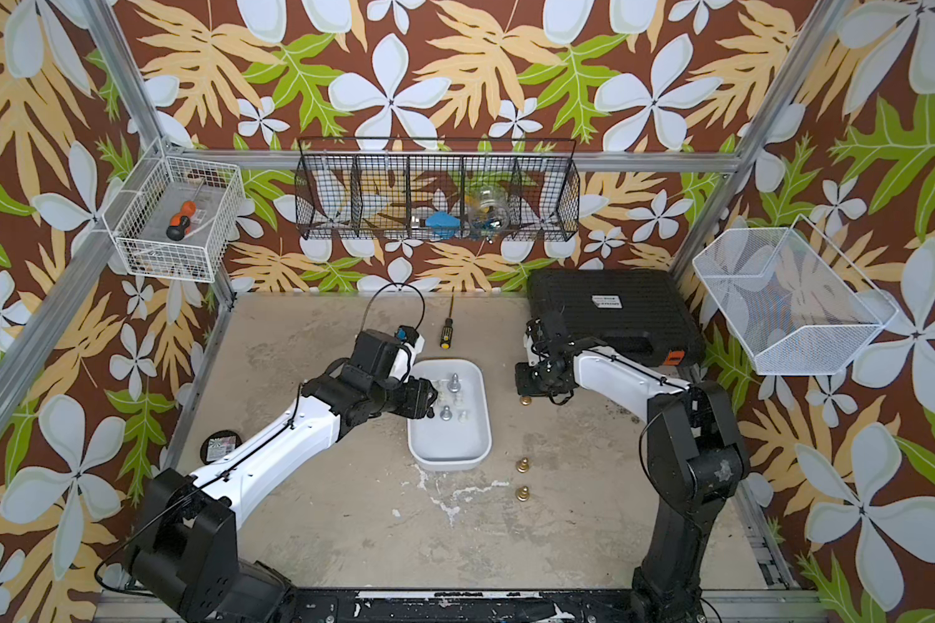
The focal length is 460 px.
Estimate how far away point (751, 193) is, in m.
0.952
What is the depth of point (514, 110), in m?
0.888
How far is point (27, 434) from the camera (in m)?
0.626
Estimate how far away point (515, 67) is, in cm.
83.0
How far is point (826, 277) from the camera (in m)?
0.745
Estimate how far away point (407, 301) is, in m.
1.227
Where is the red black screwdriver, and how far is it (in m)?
(179, 223), 0.807 m
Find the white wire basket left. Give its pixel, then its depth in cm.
(173, 218), 81.7 cm
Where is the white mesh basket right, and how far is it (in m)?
(793, 306), 0.830 m
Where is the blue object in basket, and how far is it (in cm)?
(443, 224), 97.5 cm
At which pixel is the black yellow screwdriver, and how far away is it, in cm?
(446, 342), 111.2 cm
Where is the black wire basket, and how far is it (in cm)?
(384, 189), 99.5 cm
